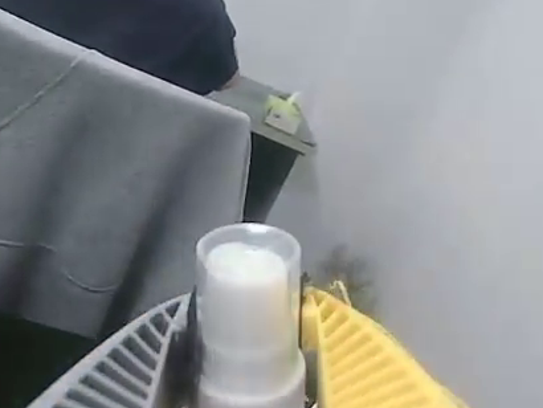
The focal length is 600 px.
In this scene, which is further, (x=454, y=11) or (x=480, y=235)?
(x=454, y=11)

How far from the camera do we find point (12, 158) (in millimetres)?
613

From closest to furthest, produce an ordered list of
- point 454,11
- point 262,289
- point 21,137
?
1. point 262,289
2. point 21,137
3. point 454,11

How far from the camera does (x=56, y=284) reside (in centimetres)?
67.9

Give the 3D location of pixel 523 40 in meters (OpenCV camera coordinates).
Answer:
(0.520, -0.337, 1.240)

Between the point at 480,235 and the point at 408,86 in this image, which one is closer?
the point at 480,235

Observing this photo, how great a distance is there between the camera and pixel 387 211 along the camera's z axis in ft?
5.02

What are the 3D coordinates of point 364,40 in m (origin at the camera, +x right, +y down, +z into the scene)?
(0.293, -0.513, 1.881)

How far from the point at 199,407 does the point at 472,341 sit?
109.9 cm

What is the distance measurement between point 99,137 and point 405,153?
104.1 centimetres

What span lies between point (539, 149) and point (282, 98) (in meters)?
0.94

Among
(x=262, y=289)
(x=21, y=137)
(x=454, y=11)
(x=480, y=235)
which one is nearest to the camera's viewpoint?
(x=262, y=289)

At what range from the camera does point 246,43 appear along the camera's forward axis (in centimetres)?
185.7

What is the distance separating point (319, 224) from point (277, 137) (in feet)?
1.15

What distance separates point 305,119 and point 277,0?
381mm

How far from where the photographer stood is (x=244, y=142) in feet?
2.17

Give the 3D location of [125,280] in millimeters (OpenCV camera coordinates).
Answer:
(-169, 88, 698)

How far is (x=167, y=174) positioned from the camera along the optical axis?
25.67 inches

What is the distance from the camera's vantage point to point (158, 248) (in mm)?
697

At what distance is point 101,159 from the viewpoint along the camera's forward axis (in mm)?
633

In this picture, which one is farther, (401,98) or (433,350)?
(401,98)

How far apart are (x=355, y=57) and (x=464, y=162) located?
29.01 inches

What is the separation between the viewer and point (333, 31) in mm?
1864
